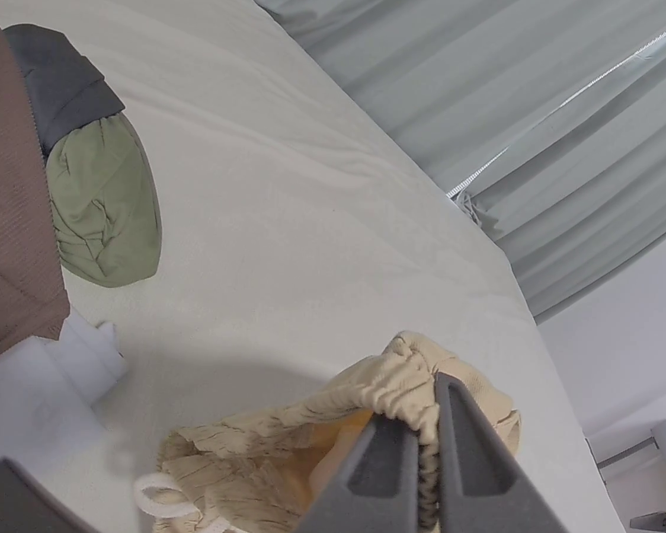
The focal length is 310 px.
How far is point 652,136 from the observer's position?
0.871 metres

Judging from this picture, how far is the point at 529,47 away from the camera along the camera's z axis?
0.773 m

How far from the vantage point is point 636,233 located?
1.274m

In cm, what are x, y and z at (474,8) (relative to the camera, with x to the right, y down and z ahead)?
(42.7, -86.5, 72.7)

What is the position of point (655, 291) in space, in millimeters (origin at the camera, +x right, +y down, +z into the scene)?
(2022, 260, 1286)

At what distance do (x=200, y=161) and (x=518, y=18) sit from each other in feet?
3.666

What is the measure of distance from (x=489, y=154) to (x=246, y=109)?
1057mm

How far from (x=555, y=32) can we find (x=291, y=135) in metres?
1.056

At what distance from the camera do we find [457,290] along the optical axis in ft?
2.320

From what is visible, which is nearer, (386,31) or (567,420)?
(567,420)

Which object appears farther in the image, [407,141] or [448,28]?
[407,141]

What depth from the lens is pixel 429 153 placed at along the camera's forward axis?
1176mm

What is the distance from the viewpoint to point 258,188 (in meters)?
0.409

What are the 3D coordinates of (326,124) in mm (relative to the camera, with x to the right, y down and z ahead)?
(-28, -332, 691)

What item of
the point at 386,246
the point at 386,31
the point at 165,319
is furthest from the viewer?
the point at 386,31

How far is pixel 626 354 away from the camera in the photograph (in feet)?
4.507

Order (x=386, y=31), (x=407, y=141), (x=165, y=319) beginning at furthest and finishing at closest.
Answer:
1. (x=407, y=141)
2. (x=386, y=31)
3. (x=165, y=319)

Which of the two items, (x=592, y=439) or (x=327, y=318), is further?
(x=592, y=439)

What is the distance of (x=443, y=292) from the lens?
650 millimetres

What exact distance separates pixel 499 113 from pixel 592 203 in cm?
81.1

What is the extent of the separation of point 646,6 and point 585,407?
7.514 ft

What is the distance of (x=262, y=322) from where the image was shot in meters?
0.314

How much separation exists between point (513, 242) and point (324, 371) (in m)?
1.546
